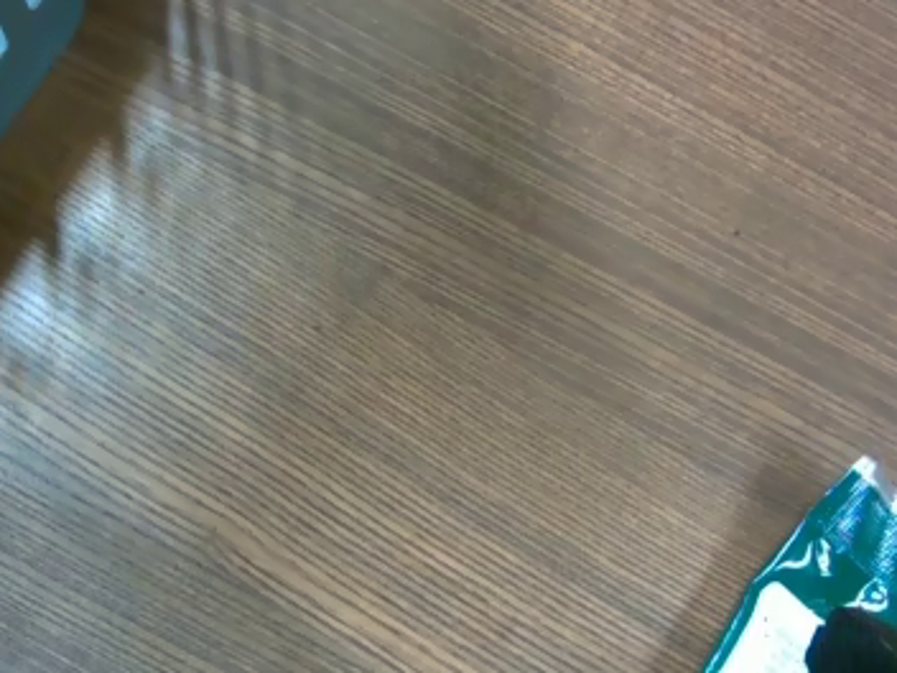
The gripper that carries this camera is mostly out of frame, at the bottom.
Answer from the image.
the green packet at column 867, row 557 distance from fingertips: 21.5 centimetres
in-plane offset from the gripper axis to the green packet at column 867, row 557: right 14.8 centimetres, down 8.8 centimetres
